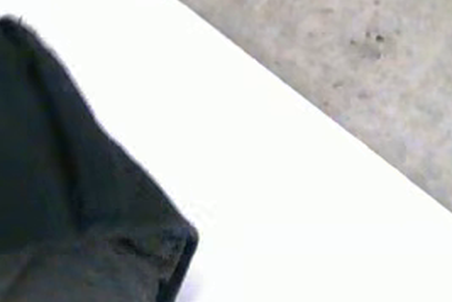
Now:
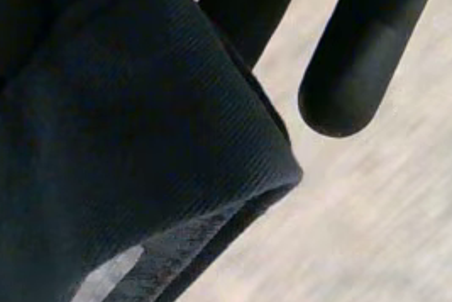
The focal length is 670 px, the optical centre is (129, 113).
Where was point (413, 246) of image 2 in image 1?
out of view
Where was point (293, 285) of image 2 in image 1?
out of view
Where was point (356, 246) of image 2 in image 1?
out of view
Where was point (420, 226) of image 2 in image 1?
out of view
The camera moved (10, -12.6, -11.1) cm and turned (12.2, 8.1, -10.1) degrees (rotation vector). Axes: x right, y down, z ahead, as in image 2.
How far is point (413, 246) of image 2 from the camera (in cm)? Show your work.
Match in image 1: out of view, so can't triangulate
Depth by eye: about 60.9 cm
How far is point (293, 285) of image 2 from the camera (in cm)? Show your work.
Match in image 1: out of view, so can't triangulate
Depth by eye: about 64.1 cm
